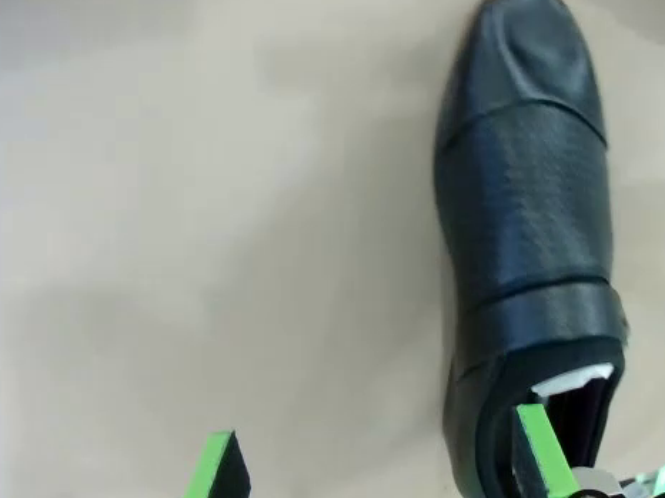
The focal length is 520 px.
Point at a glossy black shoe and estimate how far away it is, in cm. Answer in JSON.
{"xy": [520, 170], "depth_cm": 21.2}
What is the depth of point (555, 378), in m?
0.20
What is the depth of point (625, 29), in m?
0.24
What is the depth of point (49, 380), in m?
0.27
